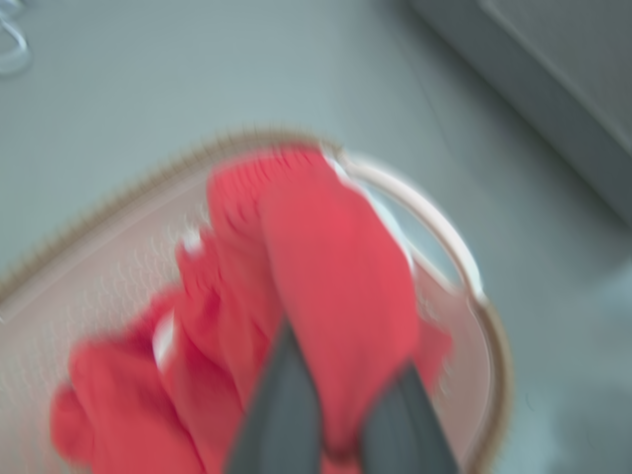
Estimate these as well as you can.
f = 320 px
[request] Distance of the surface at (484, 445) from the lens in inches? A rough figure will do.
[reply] Approximately 6 inches.
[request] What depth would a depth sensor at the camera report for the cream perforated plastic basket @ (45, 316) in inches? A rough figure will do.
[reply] Approximately 8 inches.
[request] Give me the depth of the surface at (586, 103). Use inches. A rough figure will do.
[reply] Approximately 10 inches.
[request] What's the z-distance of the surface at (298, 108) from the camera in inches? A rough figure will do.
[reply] Approximately 15 inches.
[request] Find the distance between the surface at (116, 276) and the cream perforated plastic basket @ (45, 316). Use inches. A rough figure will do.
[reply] Approximately 2 inches.
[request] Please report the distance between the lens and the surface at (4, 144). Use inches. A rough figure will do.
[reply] Approximately 14 inches.
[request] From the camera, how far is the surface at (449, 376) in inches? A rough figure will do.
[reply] Approximately 8 inches.
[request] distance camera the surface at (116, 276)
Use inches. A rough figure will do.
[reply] Approximately 9 inches.
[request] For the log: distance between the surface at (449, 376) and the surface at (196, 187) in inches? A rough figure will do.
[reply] Approximately 8 inches.
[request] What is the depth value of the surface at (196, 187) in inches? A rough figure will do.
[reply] Approximately 9 inches.
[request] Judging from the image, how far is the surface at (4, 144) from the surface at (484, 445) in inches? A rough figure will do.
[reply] Approximately 20 inches.
